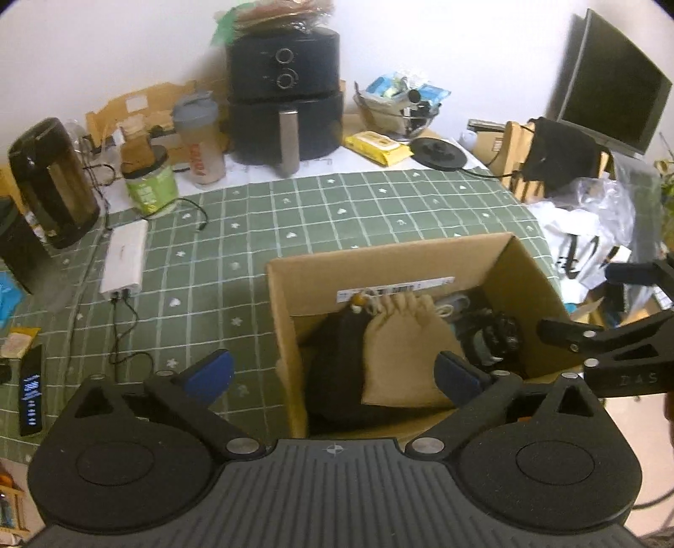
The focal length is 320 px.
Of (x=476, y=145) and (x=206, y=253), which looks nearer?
(x=206, y=253)

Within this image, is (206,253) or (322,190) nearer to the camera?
(206,253)

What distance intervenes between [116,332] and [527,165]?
97.4 centimetres

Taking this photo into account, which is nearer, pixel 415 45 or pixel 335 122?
pixel 335 122

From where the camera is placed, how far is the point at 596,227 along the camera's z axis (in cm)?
62.8

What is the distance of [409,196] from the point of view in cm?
59.8

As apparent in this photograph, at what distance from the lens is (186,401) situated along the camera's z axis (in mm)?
77

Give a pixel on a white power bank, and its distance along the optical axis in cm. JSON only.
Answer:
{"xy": [124, 257], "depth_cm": 45.0}

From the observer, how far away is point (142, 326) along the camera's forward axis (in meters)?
0.40

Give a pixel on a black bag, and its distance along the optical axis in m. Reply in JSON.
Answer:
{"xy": [560, 156], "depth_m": 0.634}

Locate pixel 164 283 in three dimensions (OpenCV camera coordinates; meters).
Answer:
(-0.269, 0.002, 0.447)

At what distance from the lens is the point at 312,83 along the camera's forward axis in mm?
543

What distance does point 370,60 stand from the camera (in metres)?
0.80

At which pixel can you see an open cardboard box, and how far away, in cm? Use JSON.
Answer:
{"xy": [379, 264], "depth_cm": 28.8}

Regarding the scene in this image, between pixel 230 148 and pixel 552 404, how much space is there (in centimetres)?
80.2

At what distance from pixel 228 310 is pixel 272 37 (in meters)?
0.51

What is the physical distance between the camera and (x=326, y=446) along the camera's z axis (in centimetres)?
6.1

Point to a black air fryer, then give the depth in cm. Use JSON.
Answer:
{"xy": [287, 97], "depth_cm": 54.9}

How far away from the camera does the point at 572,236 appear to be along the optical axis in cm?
64.9

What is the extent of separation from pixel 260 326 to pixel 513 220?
53.7cm

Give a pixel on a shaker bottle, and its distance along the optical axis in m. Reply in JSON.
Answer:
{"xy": [200, 139], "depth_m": 0.502}

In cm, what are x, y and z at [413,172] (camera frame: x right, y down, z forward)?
(17.8, -24.5, 65.7)

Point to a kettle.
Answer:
[51,181]
